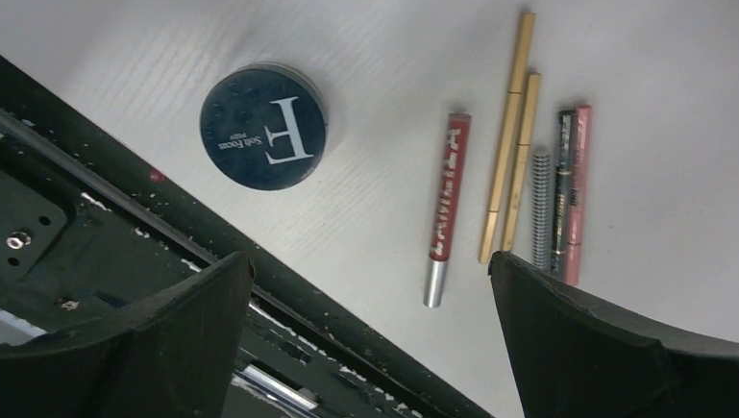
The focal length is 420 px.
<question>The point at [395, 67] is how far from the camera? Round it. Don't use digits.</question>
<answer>twenty-two centimetres</answer>
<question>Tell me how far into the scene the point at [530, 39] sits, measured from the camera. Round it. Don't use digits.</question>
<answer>twenty-two centimetres</answer>
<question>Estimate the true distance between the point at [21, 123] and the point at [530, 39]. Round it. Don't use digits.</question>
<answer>twenty-nine centimetres</answer>
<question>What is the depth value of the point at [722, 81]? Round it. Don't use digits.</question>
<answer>twenty-three centimetres</answer>
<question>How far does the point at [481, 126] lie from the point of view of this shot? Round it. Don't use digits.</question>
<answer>twenty-four centimetres</answer>
